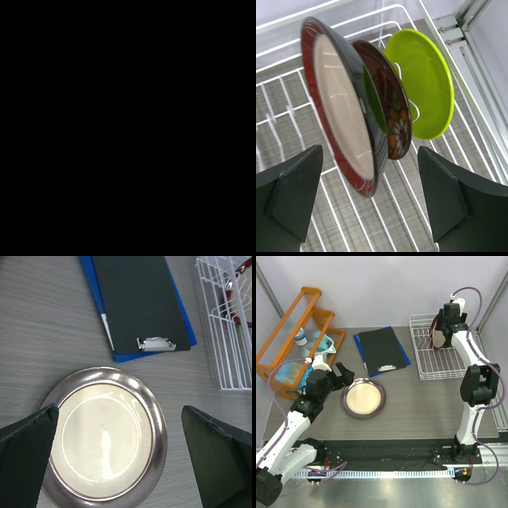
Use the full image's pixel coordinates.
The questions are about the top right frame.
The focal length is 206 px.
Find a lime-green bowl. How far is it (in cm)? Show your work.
Location: (427, 79)
Endpoints: (406, 29), (442, 134)
Apparent size = √((442 - 406)² + (134 - 29)²) = 111 px
Real size ≈ 13.5 cm
Distance from the camera = focal length × real size / apparent size = 206 × 13.5 / 111 = 25.1 cm
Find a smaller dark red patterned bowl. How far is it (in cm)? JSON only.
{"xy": [389, 102], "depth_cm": 23.3}
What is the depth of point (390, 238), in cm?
31.8
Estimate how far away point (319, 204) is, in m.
0.320
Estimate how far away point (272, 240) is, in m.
0.080
